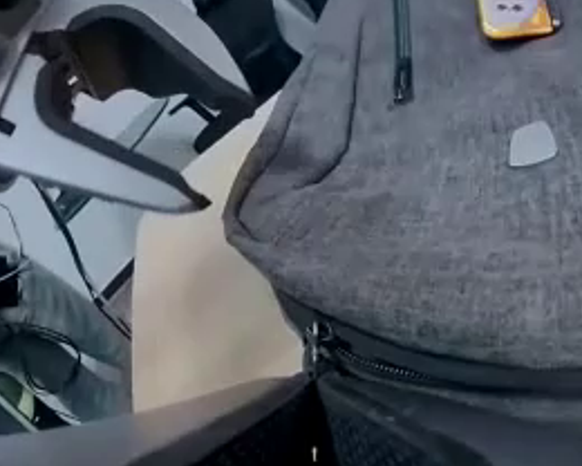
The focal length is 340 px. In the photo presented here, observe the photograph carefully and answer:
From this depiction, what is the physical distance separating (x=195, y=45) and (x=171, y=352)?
0.670ft

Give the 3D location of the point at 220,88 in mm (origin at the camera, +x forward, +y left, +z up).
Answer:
(142, 32, 64)

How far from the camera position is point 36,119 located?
0.114 meters

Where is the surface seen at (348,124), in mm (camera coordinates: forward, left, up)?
(204, -36, 69)

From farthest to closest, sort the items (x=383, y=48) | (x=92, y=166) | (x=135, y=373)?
(x=135, y=373)
(x=383, y=48)
(x=92, y=166)

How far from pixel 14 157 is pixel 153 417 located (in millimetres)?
111

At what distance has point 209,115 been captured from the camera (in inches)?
63.03

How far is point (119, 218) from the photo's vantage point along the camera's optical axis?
2064 mm

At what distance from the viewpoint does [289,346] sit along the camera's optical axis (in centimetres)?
17.8

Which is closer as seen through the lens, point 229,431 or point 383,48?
point 229,431

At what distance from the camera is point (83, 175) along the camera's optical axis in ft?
0.409

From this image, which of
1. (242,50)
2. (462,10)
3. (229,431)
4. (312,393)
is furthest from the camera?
(242,50)

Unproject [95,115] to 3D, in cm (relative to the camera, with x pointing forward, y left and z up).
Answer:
(165.2, 107.3, 62.1)

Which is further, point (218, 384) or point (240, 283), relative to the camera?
point (240, 283)

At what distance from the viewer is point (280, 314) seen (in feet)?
0.639

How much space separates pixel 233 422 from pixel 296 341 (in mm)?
102

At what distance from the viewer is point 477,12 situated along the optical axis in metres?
0.161

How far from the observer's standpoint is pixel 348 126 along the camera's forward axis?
20.4 centimetres

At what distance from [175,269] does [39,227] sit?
2.076 meters

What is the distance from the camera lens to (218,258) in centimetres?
27.3

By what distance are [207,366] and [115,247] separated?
7.406 feet

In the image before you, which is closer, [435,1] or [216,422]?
[216,422]

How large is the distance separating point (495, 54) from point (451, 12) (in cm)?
5.1
